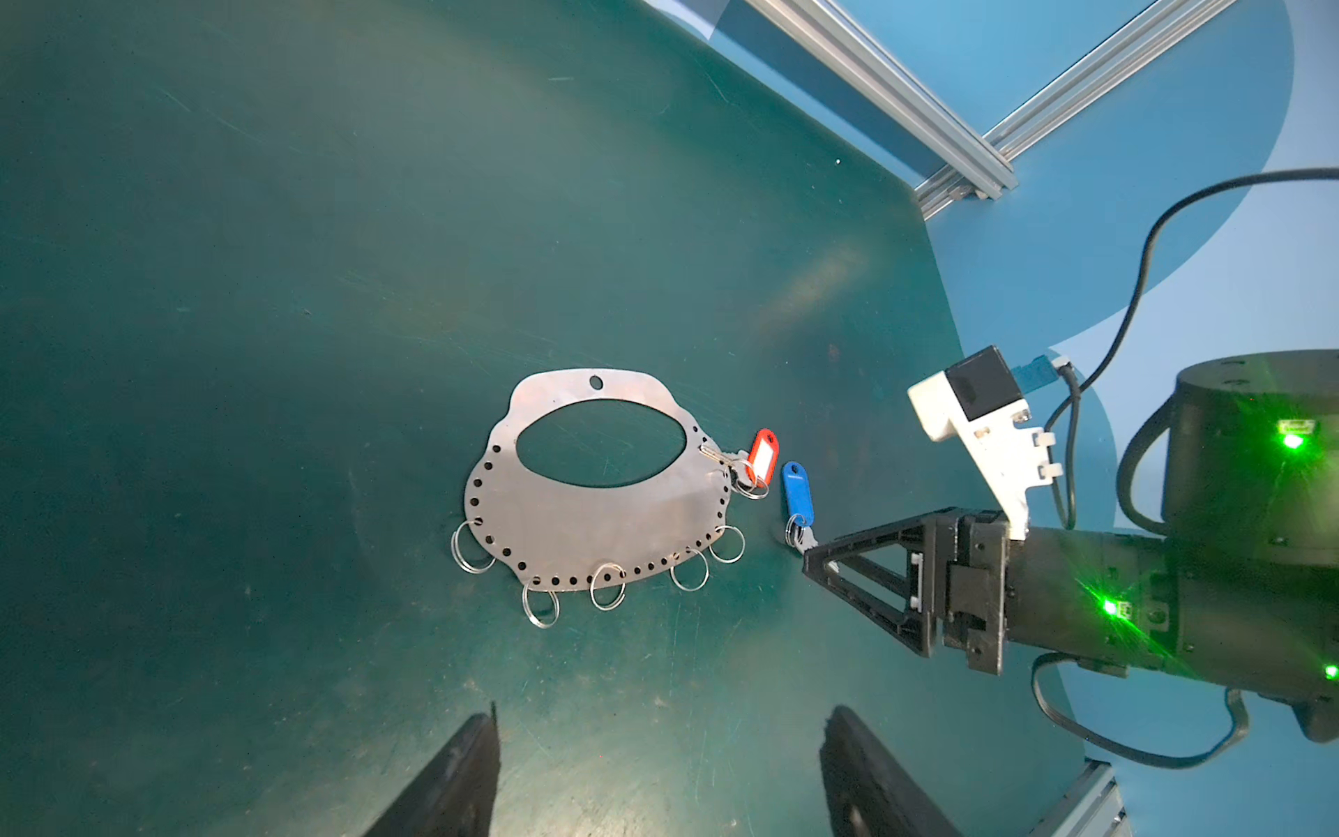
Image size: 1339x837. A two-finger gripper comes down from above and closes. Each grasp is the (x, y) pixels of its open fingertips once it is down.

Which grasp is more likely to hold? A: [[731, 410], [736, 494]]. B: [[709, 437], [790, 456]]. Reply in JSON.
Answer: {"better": "B", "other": "slips"}

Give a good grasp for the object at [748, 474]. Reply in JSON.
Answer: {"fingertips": [[755, 418], [757, 499]]}

